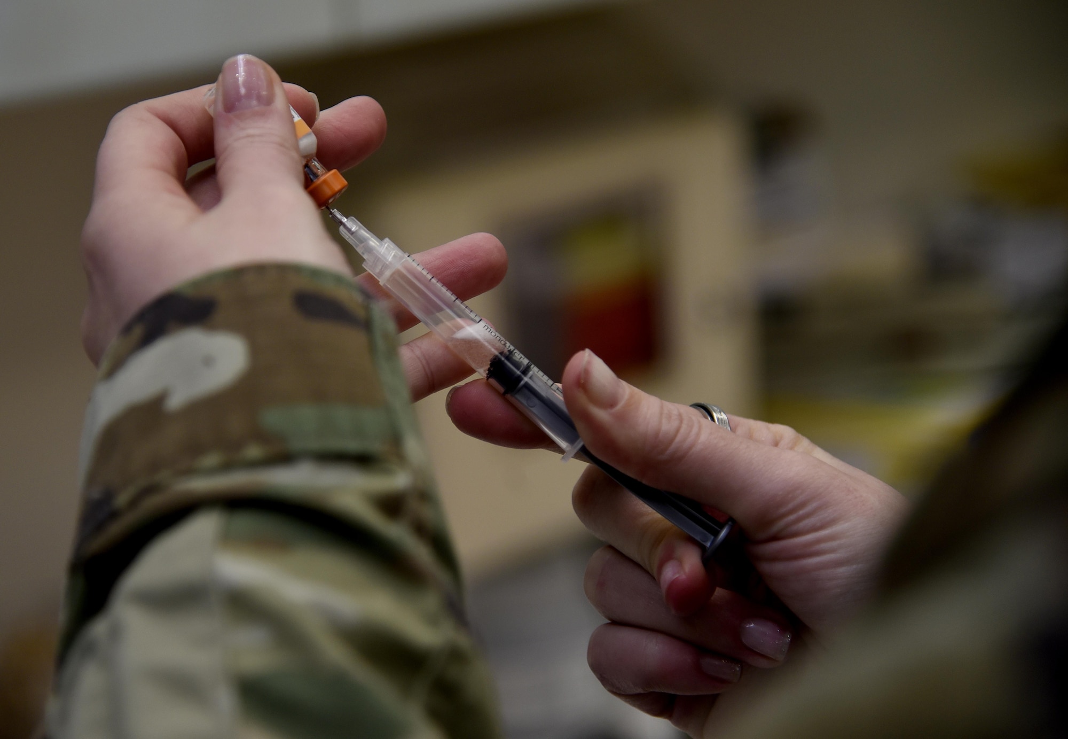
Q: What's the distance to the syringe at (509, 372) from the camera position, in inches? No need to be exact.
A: 9 inches
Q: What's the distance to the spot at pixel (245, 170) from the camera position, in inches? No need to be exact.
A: 7 inches
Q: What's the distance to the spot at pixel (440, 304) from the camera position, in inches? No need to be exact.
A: 9 inches
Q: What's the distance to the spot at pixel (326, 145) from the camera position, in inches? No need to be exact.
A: 9 inches
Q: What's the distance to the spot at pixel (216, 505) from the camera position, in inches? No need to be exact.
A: 5 inches
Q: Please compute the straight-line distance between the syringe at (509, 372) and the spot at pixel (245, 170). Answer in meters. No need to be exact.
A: 0.07 meters
